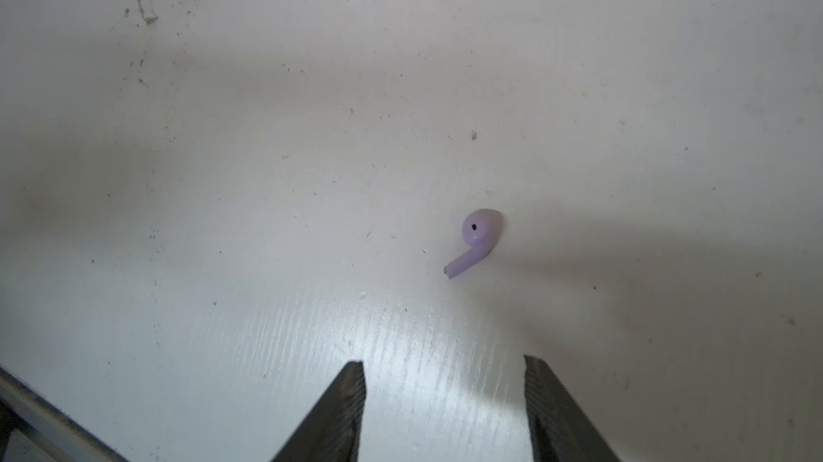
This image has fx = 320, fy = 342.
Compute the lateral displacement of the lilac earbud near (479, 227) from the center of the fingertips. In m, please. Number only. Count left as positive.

-0.017

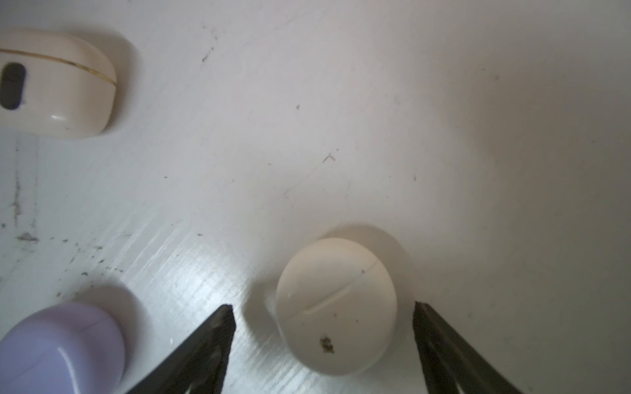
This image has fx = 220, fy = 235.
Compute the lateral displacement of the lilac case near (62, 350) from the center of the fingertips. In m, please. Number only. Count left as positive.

0.105

